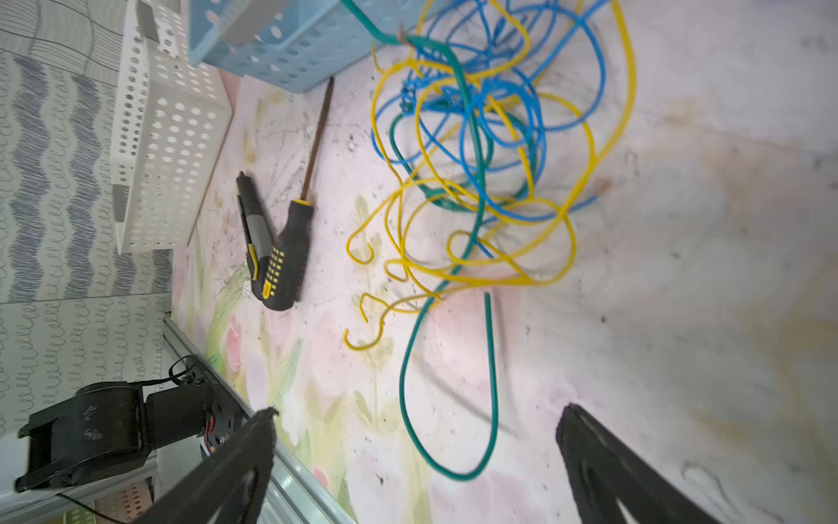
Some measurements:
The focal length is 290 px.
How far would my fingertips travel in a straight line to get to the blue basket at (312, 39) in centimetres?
Straight-line range from the fingertips to the blue basket at (312, 39): 21 cm.
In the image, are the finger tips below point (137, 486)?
No.
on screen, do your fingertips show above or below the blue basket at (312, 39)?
The fingertips appear below the blue basket at (312, 39) in the 2D image.
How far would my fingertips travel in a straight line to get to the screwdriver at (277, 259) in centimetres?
Straight-line range from the fingertips to the screwdriver at (277, 259): 20 cm.
